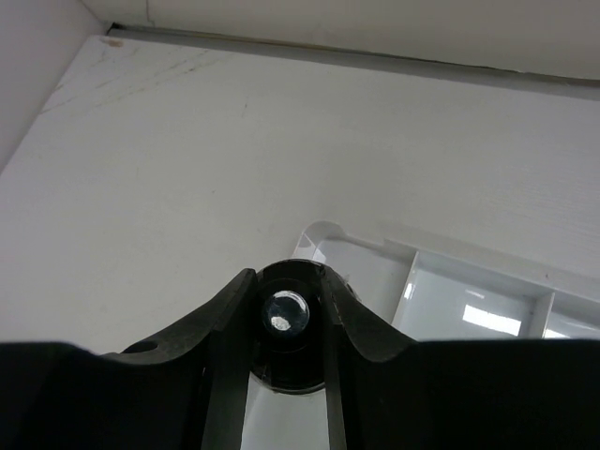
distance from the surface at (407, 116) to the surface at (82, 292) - 34.3 cm
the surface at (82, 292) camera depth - 35.4 cm
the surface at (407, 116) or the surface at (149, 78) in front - the surface at (407, 116)
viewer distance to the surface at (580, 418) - 2.9 cm
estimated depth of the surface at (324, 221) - 30.4 cm
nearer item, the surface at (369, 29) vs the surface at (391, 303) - the surface at (391, 303)
